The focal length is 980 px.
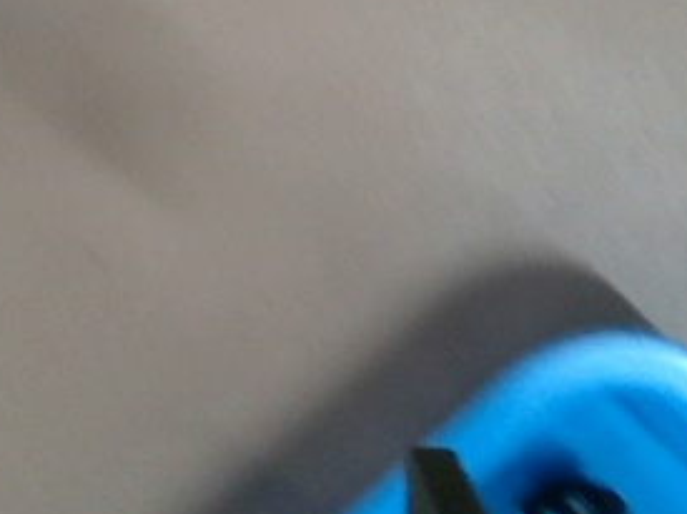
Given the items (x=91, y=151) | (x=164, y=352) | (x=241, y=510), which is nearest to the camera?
(x=91, y=151)

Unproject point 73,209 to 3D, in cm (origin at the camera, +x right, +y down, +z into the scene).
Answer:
(-7.0, -1.2, 24.7)

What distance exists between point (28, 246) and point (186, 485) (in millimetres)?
82

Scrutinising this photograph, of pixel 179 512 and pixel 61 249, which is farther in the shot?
pixel 179 512

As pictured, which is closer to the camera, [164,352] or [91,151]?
[91,151]

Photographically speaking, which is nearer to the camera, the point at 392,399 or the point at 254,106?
the point at 254,106

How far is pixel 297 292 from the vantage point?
0.263 meters

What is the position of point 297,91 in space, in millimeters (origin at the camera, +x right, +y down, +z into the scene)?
(-12, -42, 244)

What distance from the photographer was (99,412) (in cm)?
26.8

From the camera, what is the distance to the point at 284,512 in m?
0.287

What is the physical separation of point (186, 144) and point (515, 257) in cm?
9.2

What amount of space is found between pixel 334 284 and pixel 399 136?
0.142 ft

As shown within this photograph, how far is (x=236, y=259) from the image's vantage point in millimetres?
258

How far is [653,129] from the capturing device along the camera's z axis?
0.856 feet

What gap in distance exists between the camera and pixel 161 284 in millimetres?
257

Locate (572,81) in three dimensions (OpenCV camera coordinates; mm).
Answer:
(58, -45, 253)

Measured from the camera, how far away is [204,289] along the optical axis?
259 millimetres

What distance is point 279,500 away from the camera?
28.5 centimetres

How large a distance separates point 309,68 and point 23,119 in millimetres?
74

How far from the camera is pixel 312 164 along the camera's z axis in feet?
0.824

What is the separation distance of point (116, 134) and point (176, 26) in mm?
32

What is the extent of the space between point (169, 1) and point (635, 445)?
7.00 inches

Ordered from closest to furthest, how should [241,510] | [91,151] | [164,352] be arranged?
[91,151]
[164,352]
[241,510]
